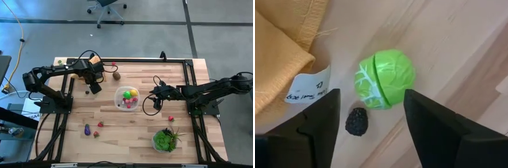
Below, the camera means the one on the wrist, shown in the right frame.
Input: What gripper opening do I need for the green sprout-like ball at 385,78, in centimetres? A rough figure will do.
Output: Something like 5 cm.
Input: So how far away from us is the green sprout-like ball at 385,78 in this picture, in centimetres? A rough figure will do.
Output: Maybe 14 cm.
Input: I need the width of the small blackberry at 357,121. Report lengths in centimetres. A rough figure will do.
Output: 2 cm
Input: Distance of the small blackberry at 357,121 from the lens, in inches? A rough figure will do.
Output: 7 in or so.
